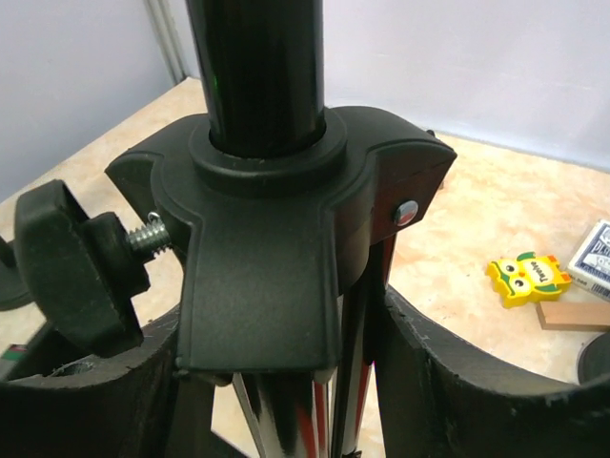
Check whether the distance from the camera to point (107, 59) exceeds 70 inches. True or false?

False.

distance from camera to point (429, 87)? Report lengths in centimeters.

About 61.6 centimeters.

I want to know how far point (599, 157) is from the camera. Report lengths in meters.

About 0.554 meters.

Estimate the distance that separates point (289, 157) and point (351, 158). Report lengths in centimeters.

About 1.4 centimeters.

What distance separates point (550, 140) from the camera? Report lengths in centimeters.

About 57.6 centimeters.

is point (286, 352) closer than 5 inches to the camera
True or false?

True.

